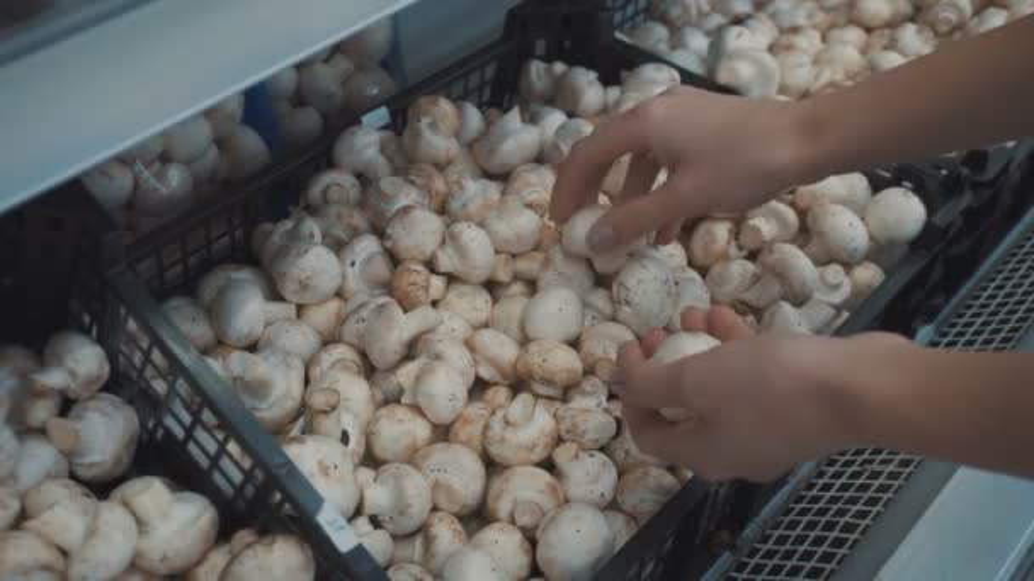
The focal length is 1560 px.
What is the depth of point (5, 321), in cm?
79.3
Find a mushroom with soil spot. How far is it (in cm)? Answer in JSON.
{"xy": [169, 525], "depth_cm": 73.9}
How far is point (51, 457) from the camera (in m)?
0.74
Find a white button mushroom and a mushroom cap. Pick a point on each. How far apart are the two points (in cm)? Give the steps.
White button mushroom: at (97, 437), depth ≈ 75.1 cm
Mushroom cap: at (645, 293), depth ≈ 86.4 cm
Difference across the image ≈ 28.1 cm
Depth difference = 86.4 − 75.1 = 11.3 cm
Straight-line distance = √(difference across the image² + depth difference²) = √(28.1² + 11.3²) = 30.3 cm
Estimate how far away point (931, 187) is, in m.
0.95
